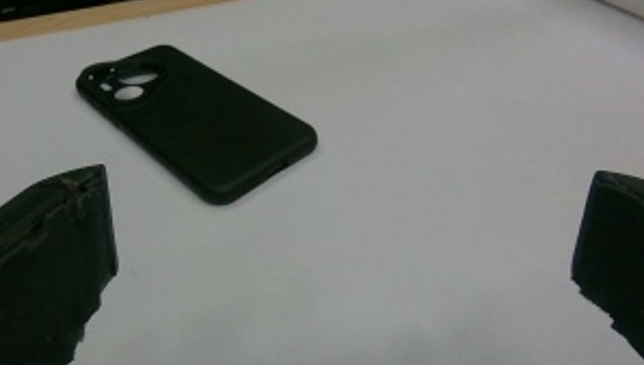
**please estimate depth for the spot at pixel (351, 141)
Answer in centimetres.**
27.7 centimetres

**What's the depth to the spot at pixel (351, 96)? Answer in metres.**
0.314 metres

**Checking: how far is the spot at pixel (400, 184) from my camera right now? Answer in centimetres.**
25.1 centimetres

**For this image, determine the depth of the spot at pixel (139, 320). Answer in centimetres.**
18.8 centimetres

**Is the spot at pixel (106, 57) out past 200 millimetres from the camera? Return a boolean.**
true

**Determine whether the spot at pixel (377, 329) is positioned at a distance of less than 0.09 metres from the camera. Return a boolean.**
false

